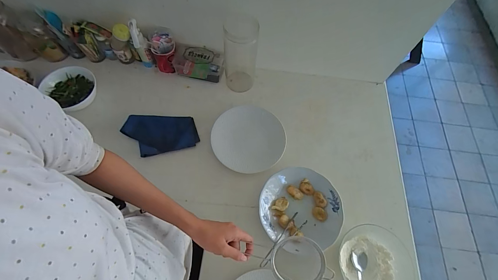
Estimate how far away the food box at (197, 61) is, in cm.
70.1
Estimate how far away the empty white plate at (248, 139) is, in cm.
62.7
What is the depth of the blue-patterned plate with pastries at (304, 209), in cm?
55.9
